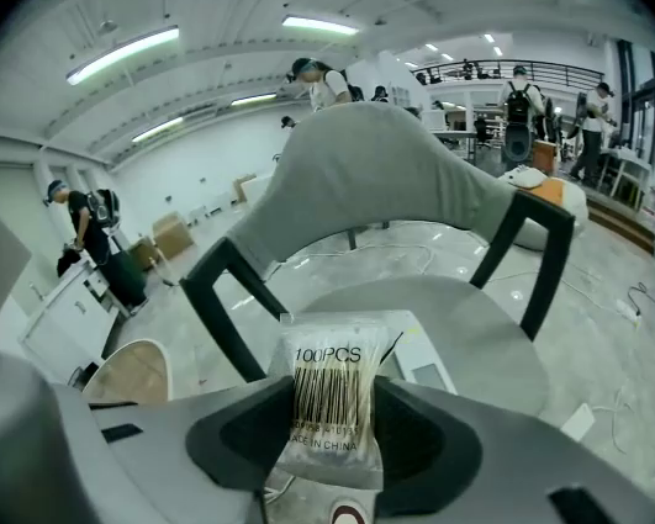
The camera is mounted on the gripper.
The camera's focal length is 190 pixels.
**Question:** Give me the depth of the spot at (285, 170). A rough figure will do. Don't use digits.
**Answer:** Thirty-six centimetres

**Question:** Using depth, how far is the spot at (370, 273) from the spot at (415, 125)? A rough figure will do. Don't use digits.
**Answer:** Eighty-nine centimetres

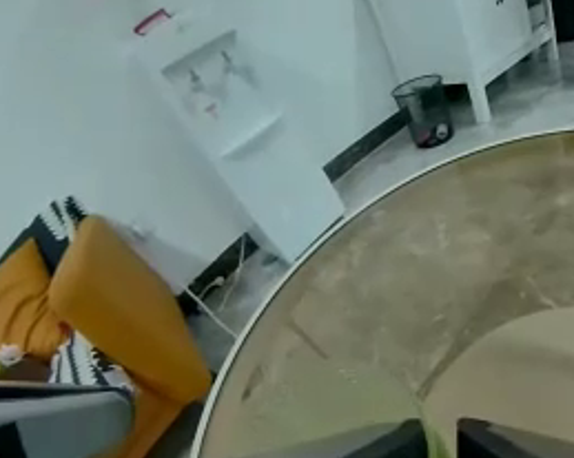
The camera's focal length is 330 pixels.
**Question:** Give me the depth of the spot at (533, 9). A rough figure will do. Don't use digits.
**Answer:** One hundred twenty-eight centimetres

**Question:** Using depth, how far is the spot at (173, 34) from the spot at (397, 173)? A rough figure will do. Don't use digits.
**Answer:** Ninety-three centimetres

